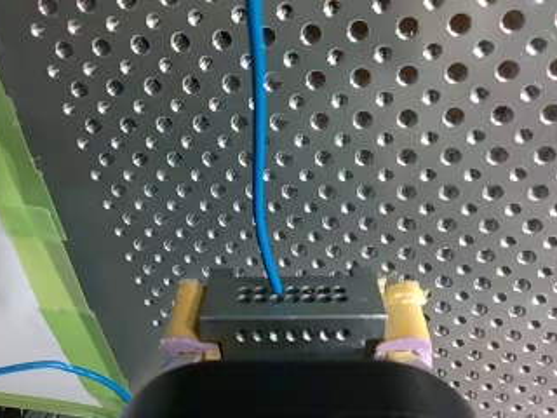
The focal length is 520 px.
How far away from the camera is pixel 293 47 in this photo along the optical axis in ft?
0.758

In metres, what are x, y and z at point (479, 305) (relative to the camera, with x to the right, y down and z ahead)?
(0.116, 0.056, 0.299)

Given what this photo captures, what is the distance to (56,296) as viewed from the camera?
37.5 cm

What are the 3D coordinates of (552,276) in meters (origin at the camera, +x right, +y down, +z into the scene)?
(0.144, 0.035, 0.272)

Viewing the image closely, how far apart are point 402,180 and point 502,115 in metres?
0.053

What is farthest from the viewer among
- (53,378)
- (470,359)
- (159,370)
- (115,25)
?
(53,378)

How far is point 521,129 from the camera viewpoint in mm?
233

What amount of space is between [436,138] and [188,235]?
15.2 centimetres

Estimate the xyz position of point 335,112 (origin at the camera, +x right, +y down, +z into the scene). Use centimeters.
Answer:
(2.6, -4.5, 24.4)

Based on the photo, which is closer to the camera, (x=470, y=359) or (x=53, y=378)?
(x=470, y=359)

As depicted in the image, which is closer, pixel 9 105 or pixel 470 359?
pixel 9 105

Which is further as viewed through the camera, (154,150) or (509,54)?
(154,150)

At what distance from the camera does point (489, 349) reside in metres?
0.313

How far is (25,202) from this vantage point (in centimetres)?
32.5

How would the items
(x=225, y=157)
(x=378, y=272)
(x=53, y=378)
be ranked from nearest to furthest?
1. (x=225, y=157)
2. (x=378, y=272)
3. (x=53, y=378)

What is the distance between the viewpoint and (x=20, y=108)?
0.283 meters

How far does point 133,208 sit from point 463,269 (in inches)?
7.51

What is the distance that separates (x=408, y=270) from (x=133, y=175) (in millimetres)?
163

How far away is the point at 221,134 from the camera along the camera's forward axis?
0.265 m

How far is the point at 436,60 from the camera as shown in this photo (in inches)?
8.68

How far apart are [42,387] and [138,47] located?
1.132 feet

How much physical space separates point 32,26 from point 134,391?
0.293 metres

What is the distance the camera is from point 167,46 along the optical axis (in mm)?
243
